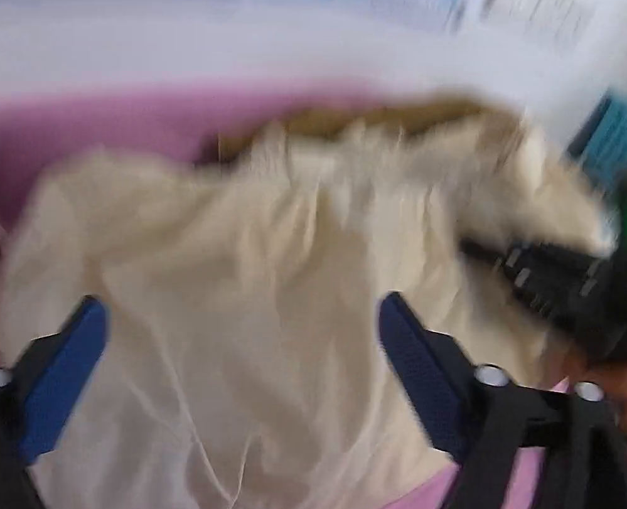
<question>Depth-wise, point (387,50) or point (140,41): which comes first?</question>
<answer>Point (140,41).</answer>
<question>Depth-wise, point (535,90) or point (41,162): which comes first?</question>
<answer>Point (41,162).</answer>
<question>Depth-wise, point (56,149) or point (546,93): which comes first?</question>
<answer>Point (56,149).</answer>
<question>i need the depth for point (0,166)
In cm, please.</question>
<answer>20.5 cm.</answer>
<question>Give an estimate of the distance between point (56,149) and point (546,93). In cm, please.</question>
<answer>63.5 cm.</answer>
